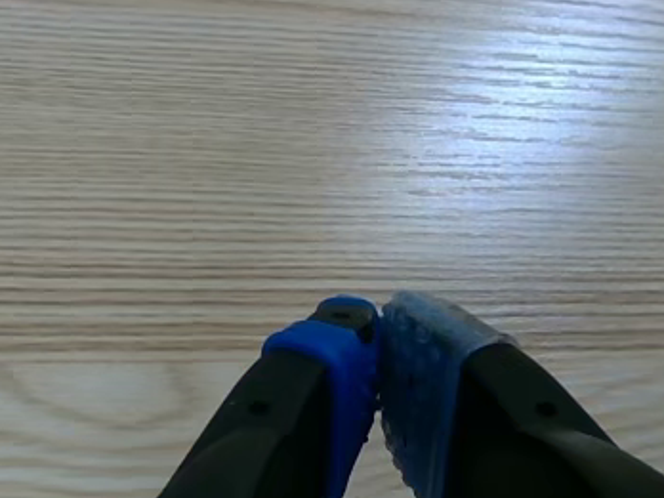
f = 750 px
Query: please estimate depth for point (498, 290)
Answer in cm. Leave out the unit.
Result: 17.7
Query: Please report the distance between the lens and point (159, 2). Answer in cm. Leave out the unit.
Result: 18.2
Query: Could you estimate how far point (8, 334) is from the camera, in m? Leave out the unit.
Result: 0.155
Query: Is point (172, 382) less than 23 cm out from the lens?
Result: yep
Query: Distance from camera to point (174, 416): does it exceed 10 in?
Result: nope
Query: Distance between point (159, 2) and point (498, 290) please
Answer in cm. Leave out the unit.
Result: 10.6
